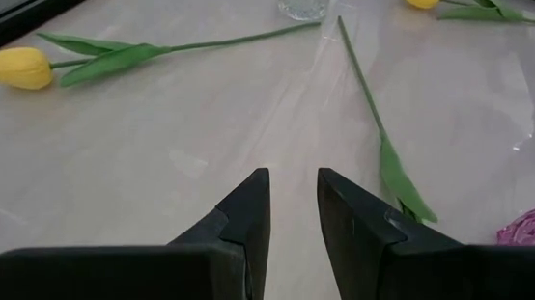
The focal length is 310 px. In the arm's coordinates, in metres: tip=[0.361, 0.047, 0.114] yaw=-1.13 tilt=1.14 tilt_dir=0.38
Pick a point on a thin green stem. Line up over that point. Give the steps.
Thin green stem: at (342, 25)
Going straight down, the gripper lands at: (260, 290)
Offset right in the image ≈ 0.097 m
Offset up in the image ≈ 0.298 m
Image right, in the arm's axes = (cos(yaw), sin(yaw)) = (cos(-1.13), sin(-1.13)) = (0.427, -0.904)
Image up, in the arm's axes = (-sin(yaw), cos(yaw)) = (0.904, 0.427)
Move = offset right × image right + offset up × image up = 0.097 × (0.427, -0.904) + 0.298 × (0.904, 0.427) = (0.311, 0.040) m
Target = tip + move = (0.361, 0.047) + (0.311, 0.040) = (0.672, 0.087) m
Length of the move = √(0.311² + 0.040²) = 0.314 m
Lined up already (within 0.02 m)? 0.314 ≥ 0.02, so no
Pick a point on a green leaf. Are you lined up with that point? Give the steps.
Green leaf: at (119, 60)
Going straight down, the gripper lands at: (260, 290)
Offset right in the image ≈ -0.134 m
Offset up in the image ≈ 0.184 m
Image right, in the arm's axes = (cos(yaw), sin(yaw)) = (cos(-1.13), sin(-1.13)) = (0.427, -0.904)
Image up, in the arm's axes = (-sin(yaw), cos(yaw)) = (0.904, 0.427)
Move = offset right × image right + offset up × image up = -0.134 × (0.427, -0.904) + 0.184 × (0.904, 0.427) = (0.109, 0.200) m
Target = tip + move = (0.361, 0.047) + (0.109, 0.200) = (0.470, 0.247) m
Length of the move = √(0.109² + 0.200²) = 0.228 m
Lined up (within 0.02 m)? 0.228 ≥ 0.02, so no
